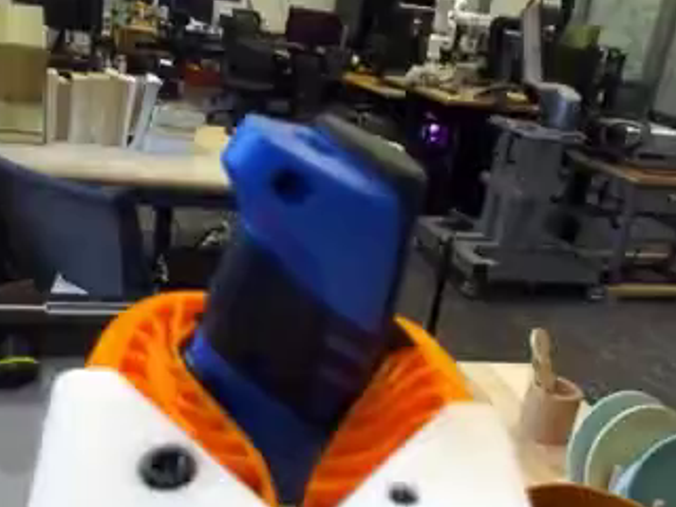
Q1. If I'm looking through this camera, how far away is the point at (579,182), in meters? Format: JSON
A1. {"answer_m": 4.55}

Q2. Range to the point at (72,197), in meters? Format: JSON
A2. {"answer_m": 1.24}

Q3. how far away is the point at (91,108) from the camera in this shot
Report lengths in meters. Format: JSON
A3. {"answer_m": 2.14}

